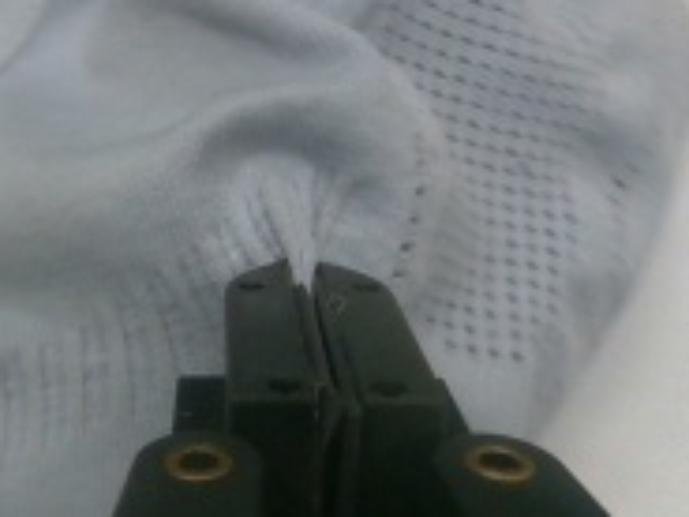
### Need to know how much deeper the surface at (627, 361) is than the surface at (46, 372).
9.3 cm, approximately.

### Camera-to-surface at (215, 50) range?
The camera is 15.5 cm from the surface at (215, 50).

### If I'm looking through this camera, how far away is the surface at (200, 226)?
About 12.1 cm.

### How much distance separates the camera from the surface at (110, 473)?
11.0 cm.

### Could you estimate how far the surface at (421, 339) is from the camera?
Roughly 14.5 cm from the viewpoint.

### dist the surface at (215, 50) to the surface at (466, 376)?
~7.6 cm

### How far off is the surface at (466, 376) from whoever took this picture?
Looks like 14.7 cm.

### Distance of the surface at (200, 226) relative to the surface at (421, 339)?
Somewhere around 4.6 cm.

